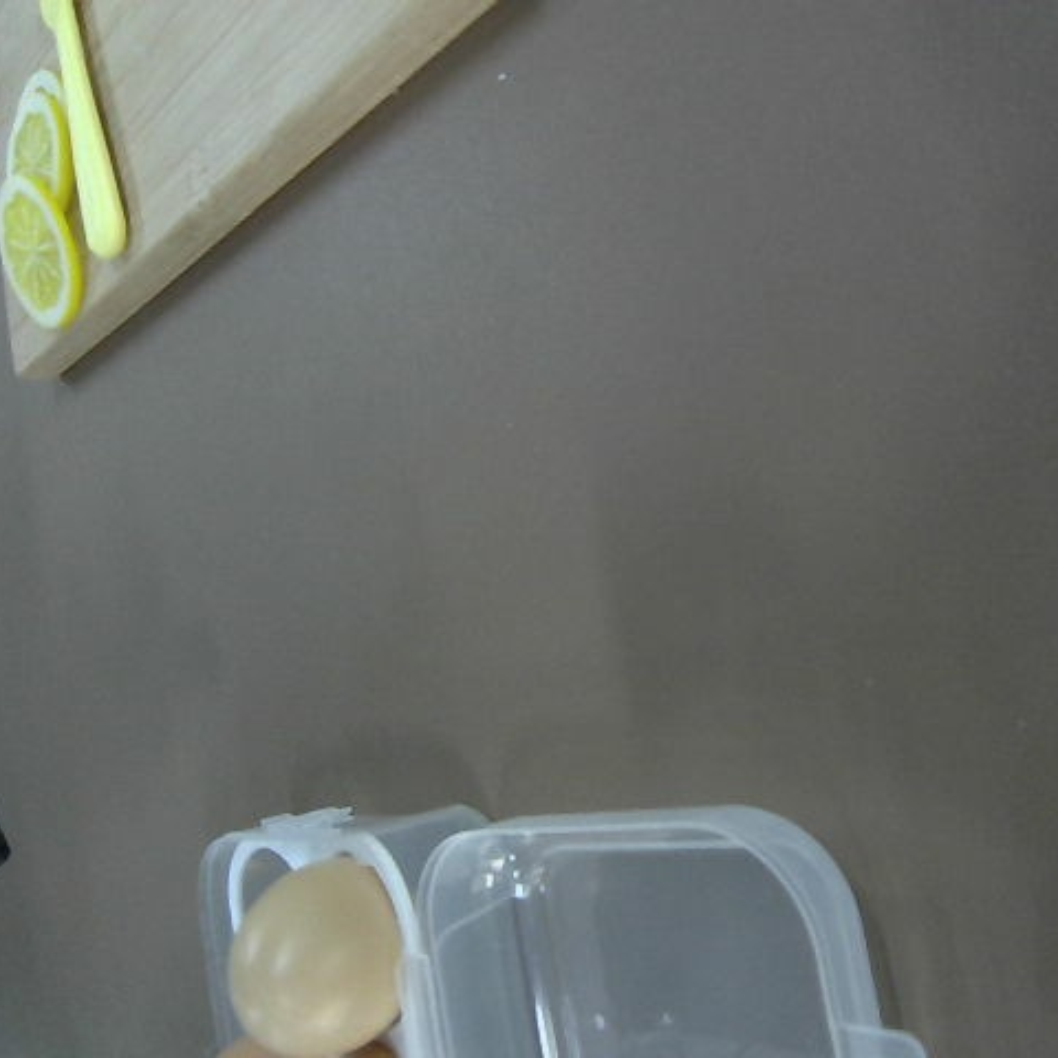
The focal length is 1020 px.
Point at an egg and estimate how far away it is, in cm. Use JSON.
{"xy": [316, 948], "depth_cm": 22.8}
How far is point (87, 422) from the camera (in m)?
0.43
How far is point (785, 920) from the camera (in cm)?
20.3
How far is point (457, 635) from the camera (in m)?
0.27
